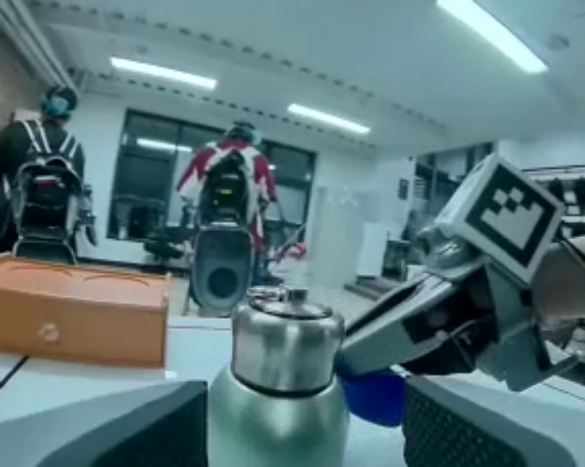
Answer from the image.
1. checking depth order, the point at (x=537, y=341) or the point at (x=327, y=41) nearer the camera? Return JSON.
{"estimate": "point at (x=537, y=341)"}
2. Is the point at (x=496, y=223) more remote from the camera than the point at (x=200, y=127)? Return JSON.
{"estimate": false}
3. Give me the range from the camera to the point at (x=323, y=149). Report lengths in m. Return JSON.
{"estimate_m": 5.51}
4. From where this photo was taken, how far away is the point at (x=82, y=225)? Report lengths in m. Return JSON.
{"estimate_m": 3.75}
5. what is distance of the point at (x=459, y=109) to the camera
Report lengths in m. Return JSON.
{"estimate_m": 3.62}
